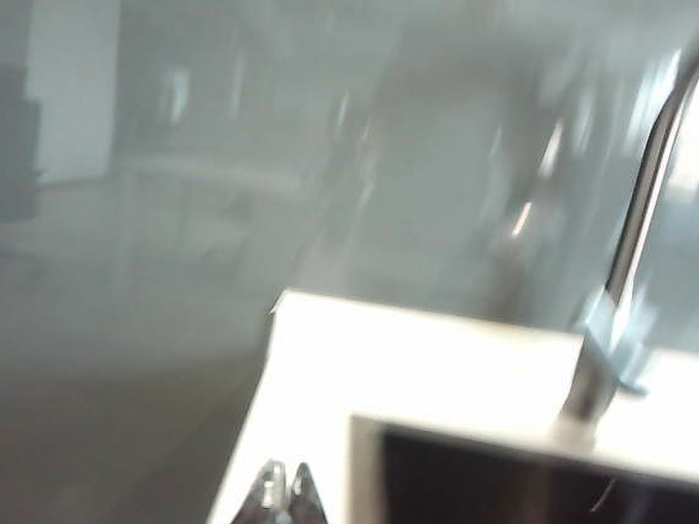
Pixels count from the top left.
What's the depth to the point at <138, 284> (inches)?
25.9

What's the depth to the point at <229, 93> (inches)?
24.4

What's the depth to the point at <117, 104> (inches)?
24.4

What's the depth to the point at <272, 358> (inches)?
24.7

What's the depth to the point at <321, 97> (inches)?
24.6

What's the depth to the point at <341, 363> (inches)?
25.6

